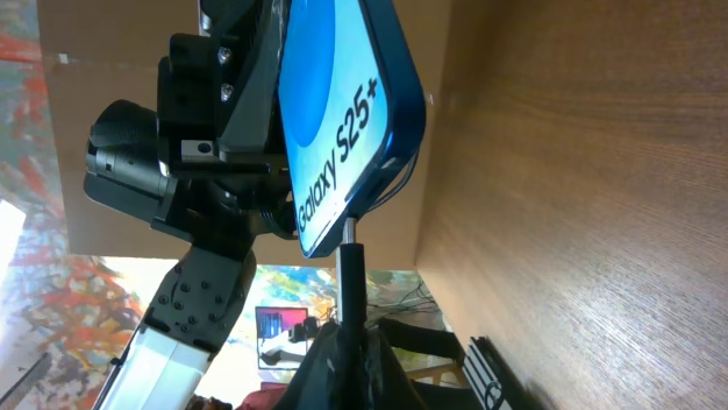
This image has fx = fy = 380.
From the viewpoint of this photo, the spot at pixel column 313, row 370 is 6.8 cm away.
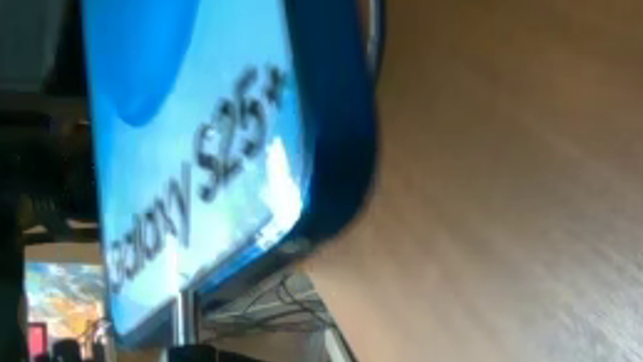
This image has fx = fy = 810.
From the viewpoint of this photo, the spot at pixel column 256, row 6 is 8.0 cm away.
